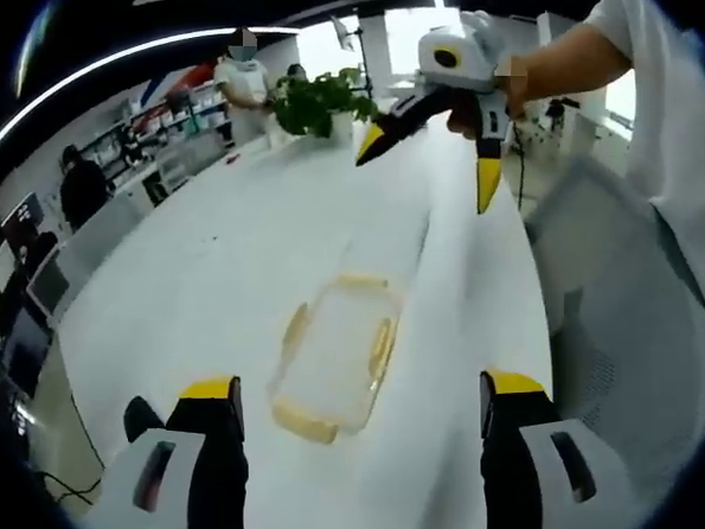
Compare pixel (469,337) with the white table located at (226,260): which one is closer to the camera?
pixel (469,337)
